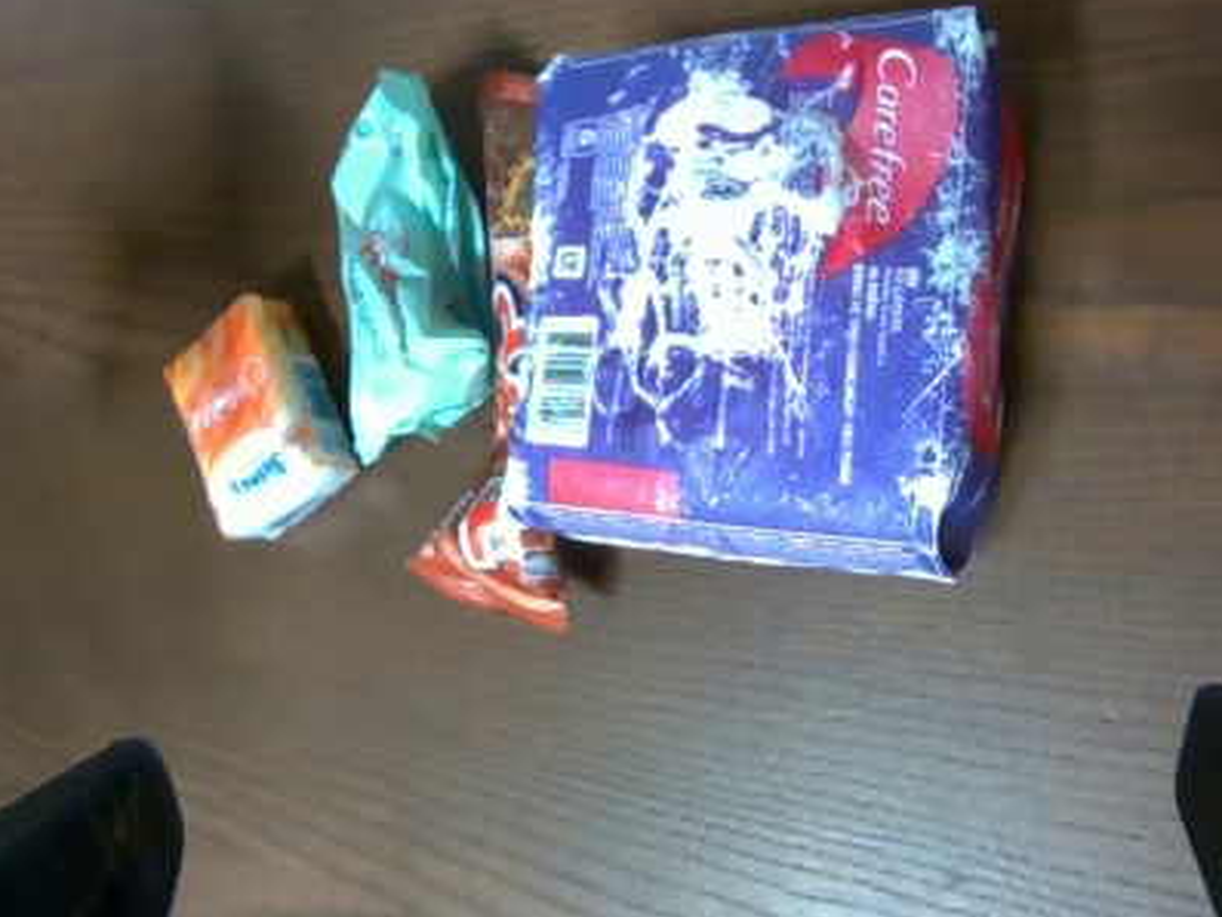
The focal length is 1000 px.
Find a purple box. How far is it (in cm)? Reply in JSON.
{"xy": [783, 164], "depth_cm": 22.3}
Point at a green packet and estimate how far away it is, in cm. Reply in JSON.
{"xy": [414, 226], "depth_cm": 31.4}
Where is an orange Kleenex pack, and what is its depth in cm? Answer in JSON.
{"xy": [247, 389], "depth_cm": 34.1}
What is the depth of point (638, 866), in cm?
29.1
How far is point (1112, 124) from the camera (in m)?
0.253
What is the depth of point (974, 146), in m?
0.214
